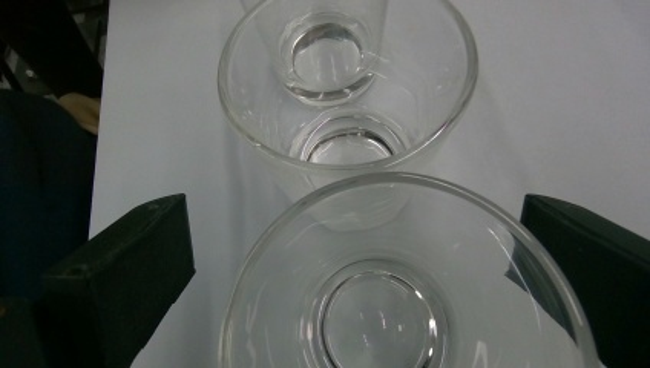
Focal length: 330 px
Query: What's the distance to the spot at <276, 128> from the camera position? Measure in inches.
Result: 7.3 inches
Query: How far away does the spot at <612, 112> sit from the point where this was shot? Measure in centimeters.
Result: 17.1 centimeters
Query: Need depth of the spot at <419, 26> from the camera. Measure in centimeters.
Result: 20.7 centimeters
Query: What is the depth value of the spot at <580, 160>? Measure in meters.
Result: 0.164 meters
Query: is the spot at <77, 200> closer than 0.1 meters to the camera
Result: No
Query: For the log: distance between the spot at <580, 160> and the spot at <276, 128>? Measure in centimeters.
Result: 15.6 centimeters
